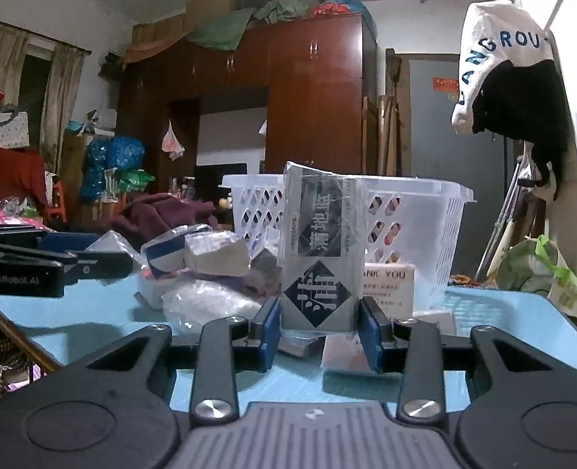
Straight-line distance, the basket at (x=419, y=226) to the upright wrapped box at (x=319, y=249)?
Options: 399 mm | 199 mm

199 mm

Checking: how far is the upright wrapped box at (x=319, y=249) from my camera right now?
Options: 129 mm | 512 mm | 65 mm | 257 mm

129 mm

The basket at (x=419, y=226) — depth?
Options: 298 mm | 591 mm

298 mm

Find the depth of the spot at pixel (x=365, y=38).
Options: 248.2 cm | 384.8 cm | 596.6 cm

248.2 cm

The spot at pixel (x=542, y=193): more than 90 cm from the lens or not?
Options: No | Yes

Yes

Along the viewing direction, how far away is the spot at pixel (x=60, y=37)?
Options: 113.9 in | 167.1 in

113.9 in

